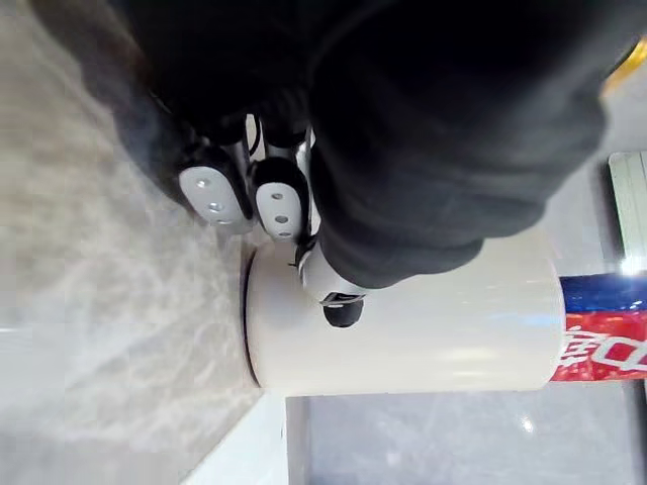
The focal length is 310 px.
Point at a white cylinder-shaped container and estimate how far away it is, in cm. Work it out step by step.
Pixel: (477, 327)
Edges: (246, 323), (563, 307)
Span in pixels = √((563 − 246)² + (323 − 307)²) = 317 px
Physical span ≈ 14.9 cm
Distance from the camera = focal length × physical span / span in pixels = 310 × 14.9 / 317 = 14.6 cm
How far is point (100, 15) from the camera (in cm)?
6.9
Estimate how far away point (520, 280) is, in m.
0.15
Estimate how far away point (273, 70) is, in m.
0.07
